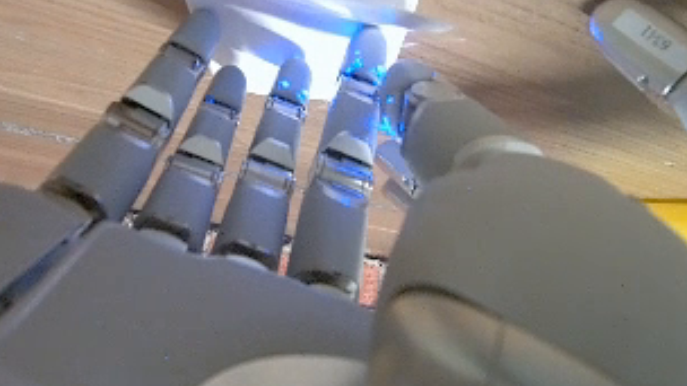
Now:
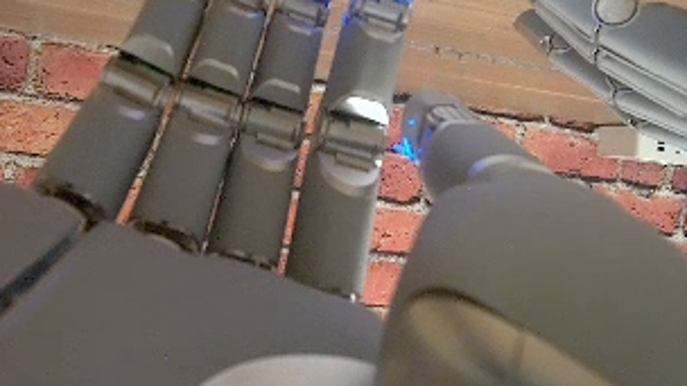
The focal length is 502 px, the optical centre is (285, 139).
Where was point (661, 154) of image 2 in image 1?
hidden
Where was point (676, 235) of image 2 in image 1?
hidden
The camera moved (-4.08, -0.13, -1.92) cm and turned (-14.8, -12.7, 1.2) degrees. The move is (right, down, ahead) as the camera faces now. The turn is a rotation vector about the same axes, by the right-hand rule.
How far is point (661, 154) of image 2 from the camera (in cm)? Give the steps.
In image 1: hidden, so can't triangulate
Estimated depth ≈ 74.9 cm
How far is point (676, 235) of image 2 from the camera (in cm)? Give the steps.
In image 1: hidden, so can't triangulate
Estimated depth ≈ 85.6 cm
